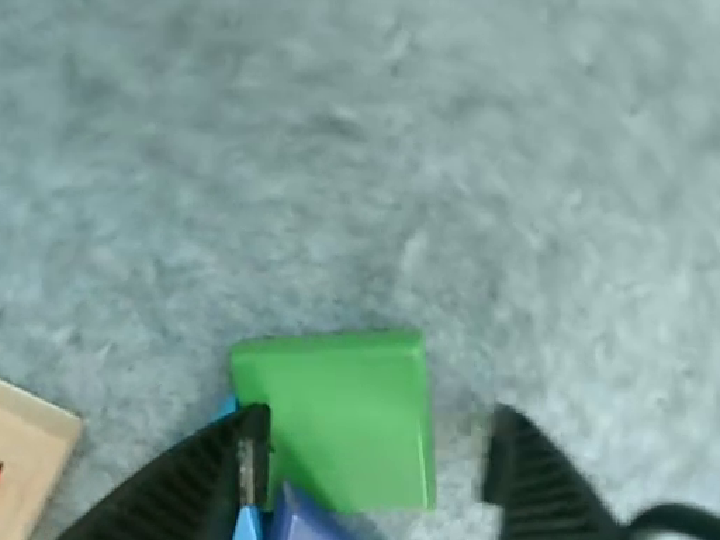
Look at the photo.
Question: Jaw opening for the green square block? Tell me briefly.
Answer: Best guess: 0.028 m.

Question: How far away from the viewer does the green square block sit? Answer in a sentence.
Answer: The green square block sits about 0.112 m away.

